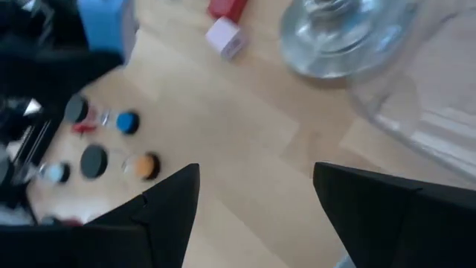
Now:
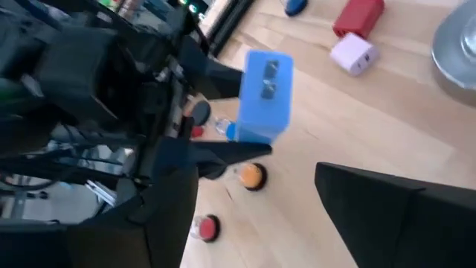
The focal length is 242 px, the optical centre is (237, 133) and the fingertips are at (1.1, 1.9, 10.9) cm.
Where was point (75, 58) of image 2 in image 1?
out of view
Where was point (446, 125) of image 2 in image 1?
[296, 105]
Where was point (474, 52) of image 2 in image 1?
[306, 40]
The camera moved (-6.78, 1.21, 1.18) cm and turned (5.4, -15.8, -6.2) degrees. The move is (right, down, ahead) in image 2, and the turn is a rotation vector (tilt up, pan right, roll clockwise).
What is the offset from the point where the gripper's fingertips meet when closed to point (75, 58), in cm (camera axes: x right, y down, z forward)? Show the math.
Same point in image 1: out of view, so can't triangulate
Depth ≈ 13.6 cm
Right of the camera = (x - centre x) * depth / focal length = (75 - 237) * 13.6 / 242 = -9.1 cm
Down from the camera = (y - centre y) * depth / focal length = (58 - 133) * 13.6 / 242 = -4.2 cm
From the fingertips = (right, down, depth) - fingertips = (-9.1, -4.2, 13.6) - (1.1, 1.9, 10.9) = (-10.2, -6.1, 2.7) cm
Between the fingers? no
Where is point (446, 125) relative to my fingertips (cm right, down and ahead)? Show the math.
Same point in image 1: (296, 105)
Lens distortion: small
With the camera's turn undone = (296, 105) rotated by (-5.4, 15.8, 6.2) degrees = (375, 137)
Parallax in x = 375 - 446 = -71 px
Pixels from centre = 375 - 237 = 138 px
Depth = (focal length * move right - pixels from centre * move ahead) / parallax = (242 * (-6.78) - 138 * 1.18) / (-71) = (-1640.76 - 162.84) / (-71) = -1803.6 / (-71) = 25.4 cm
Right of the camera ≈ 22.3 cm
Down from the camera ≈ -0.9 cm
From the fingertips = (right, down, depth) - fingertips = (22.3, -0.9, 25.4) - (1.1, 1.9, 10.9) = (21.2, -2.8, 14.5) cm
Between the fingers? no
